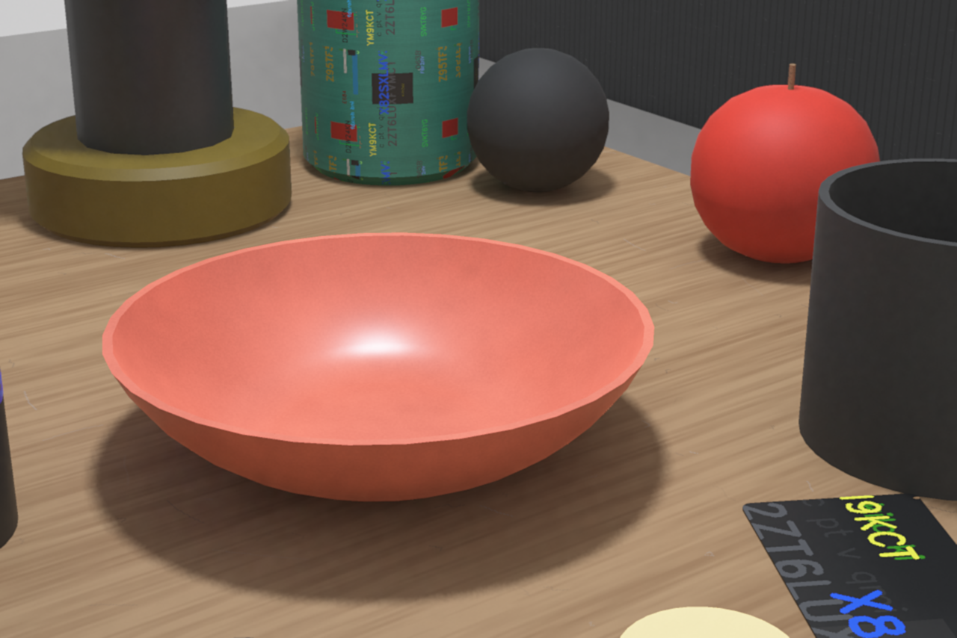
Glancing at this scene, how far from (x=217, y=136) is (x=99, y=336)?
0.143m

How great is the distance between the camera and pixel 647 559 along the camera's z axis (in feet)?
1.439

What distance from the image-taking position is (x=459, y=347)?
55.0cm

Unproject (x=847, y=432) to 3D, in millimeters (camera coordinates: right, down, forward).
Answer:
(112, 34, 482)

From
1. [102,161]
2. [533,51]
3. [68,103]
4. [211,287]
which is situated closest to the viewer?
[211,287]

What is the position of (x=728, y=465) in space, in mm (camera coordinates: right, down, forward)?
(78, 46, 491)

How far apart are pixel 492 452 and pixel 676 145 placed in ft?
11.870

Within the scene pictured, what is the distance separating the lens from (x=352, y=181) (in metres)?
0.760

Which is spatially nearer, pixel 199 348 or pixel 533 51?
pixel 199 348

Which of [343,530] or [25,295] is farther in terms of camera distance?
[25,295]

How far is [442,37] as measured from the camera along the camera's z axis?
0.734 metres

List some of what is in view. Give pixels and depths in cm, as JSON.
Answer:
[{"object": "bowl", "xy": [378, 360], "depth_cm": 54.9}]

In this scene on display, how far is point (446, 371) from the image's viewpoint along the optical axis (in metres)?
0.544

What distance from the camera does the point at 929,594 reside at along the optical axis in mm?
421

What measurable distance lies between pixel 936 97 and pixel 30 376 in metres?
3.176

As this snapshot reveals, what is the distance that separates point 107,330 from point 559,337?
0.488ft

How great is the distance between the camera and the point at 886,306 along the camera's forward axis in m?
0.459

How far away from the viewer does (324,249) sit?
56.3 centimetres
